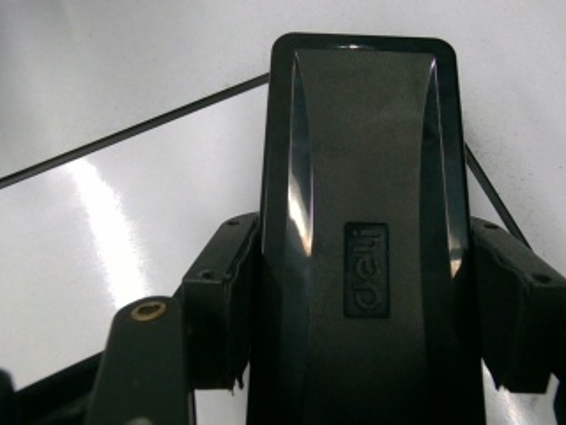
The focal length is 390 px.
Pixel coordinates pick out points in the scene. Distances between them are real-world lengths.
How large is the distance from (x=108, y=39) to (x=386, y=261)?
5.24 inches

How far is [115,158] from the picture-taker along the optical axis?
0.425 ft

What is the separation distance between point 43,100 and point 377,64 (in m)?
0.119

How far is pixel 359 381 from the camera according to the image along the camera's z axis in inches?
2.70

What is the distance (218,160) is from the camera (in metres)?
0.127

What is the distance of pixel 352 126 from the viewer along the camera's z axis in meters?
0.081

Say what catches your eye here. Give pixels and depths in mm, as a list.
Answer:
- black box [359, 220]: 76 mm

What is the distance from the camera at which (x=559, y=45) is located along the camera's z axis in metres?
0.134

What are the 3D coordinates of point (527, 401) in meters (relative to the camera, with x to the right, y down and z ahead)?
(0.060, 0.046, 0.089)

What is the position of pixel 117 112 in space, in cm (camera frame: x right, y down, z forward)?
(-5.7, -3.5, 13.8)

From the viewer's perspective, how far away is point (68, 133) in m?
0.137

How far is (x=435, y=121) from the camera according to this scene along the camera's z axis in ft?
0.264

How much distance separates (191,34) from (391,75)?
0.091 m

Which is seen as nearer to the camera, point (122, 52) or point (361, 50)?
point (361, 50)

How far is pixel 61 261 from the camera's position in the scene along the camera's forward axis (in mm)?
121

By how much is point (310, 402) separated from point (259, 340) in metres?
0.014

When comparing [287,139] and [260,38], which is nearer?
[287,139]
